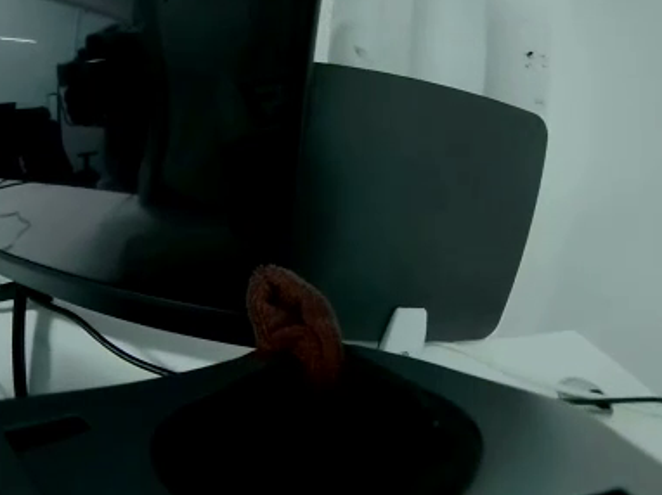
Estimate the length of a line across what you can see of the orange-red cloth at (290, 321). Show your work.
Actual span ≈ 4.3 cm
Opposite edges: (247, 296), (343, 351)
Span in pixels = √((343 - 247)² + (351 - 296)²) = 111 px
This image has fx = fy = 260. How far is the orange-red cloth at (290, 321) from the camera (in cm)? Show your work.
Depth = focal length × actual span / span in pixels = 260 × 4.3 / 111 = 10.1 cm
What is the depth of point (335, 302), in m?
0.219
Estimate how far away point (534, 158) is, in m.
0.199
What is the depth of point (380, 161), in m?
0.193
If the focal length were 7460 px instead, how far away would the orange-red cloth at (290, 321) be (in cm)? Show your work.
Depth = focal length × actual span / span in pixels = 7460 × 4.3 / 111 = 289.0 cm
